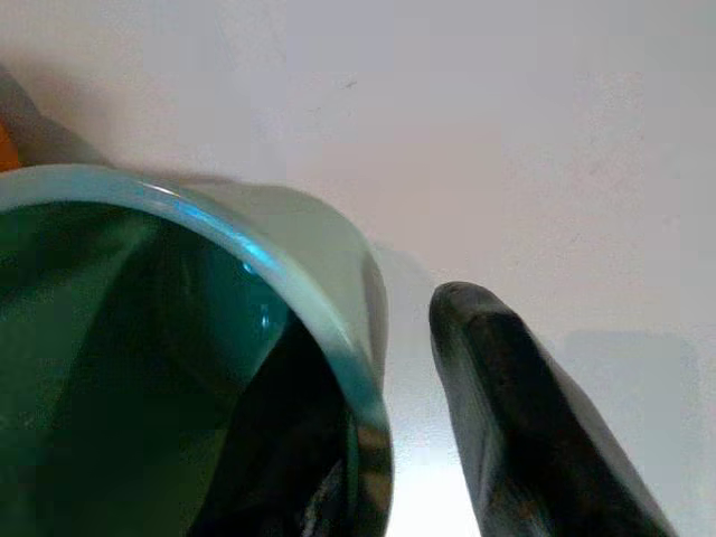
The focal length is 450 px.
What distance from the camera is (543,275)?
0.529 feet

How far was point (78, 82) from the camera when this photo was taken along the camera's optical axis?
158 millimetres

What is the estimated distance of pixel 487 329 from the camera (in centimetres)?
7.2

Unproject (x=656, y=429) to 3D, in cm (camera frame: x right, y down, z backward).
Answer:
(10.5, 5.8, -16.0)

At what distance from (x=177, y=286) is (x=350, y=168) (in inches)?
2.77

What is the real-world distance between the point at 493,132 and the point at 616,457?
0.424ft

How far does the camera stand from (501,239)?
0.531 feet

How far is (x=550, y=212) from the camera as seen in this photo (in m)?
0.163

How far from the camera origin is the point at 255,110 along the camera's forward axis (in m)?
0.160

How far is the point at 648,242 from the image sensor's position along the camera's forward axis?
6.40 inches

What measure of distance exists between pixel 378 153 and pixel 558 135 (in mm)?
65

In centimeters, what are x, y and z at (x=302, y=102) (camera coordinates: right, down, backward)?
(-2.0, -5.8, -16.3)

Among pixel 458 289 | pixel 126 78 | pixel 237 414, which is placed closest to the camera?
pixel 237 414

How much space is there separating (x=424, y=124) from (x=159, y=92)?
0.095 meters

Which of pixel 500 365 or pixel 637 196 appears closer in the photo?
pixel 500 365

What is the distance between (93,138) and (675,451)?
0.231 m

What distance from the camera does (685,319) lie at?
0.164 meters

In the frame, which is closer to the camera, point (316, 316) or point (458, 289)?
point (316, 316)

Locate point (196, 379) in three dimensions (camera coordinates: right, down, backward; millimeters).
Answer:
(-54, 38, -151)

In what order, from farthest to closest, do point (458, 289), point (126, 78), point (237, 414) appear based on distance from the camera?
point (126, 78), point (458, 289), point (237, 414)

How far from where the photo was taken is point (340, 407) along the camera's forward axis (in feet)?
0.204

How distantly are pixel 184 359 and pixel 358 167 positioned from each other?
0.290 ft

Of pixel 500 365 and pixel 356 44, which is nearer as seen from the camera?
pixel 500 365
